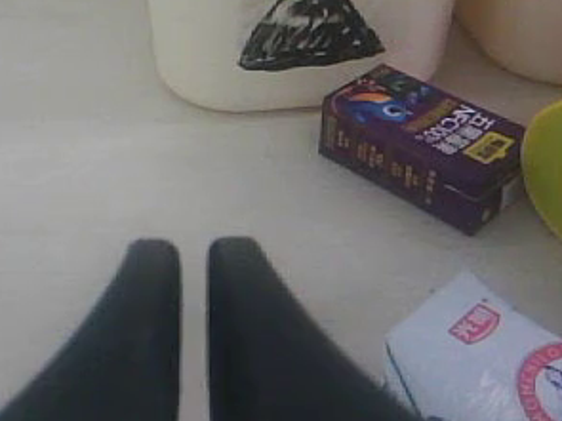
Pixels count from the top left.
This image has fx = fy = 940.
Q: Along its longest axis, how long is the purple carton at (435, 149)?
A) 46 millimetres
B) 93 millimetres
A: B) 93 millimetres
